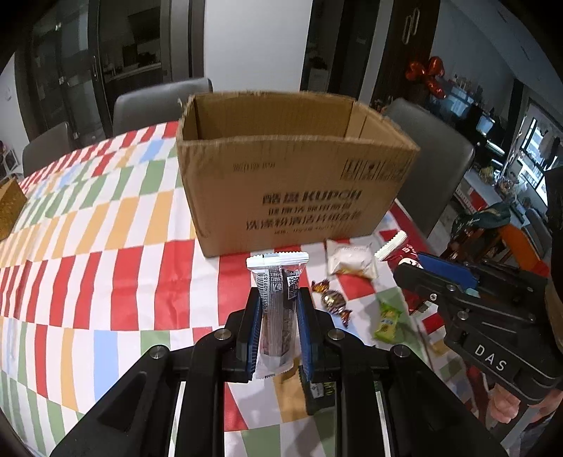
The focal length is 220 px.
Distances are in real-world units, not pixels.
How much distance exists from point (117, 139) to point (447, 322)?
0.75 m

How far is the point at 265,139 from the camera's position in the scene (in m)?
0.14

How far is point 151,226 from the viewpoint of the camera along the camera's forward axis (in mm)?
270

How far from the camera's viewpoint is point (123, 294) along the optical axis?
204 millimetres

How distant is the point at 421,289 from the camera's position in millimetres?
112

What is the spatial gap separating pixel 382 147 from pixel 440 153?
55.6cm

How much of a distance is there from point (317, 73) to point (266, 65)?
2.30 m

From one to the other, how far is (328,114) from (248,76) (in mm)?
1103

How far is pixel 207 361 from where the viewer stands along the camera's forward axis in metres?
0.06

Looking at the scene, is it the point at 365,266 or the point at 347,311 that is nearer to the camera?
the point at 347,311

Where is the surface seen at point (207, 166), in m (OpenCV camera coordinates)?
(-0.053, -0.054, 0.148)

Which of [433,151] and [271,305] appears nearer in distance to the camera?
[271,305]

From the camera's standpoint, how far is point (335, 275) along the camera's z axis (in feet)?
0.82

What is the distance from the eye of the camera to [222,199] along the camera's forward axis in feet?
0.58

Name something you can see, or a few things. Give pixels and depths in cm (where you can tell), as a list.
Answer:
- white packet (349, 258): 23.7 cm
- foil-wrapped candy (332, 301): 21.4 cm
- clear wrapper (278, 292)
- small green sachet (387, 321): 20.3 cm
- striped tablecloth (105, 246): 24.0 cm
- open cardboard box (291, 169): 16.8 cm

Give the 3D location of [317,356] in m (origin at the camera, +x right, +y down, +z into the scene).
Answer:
(0.014, 0.043, 0.070)

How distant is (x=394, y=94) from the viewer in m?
1.82

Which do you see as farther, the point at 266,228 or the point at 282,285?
the point at 266,228
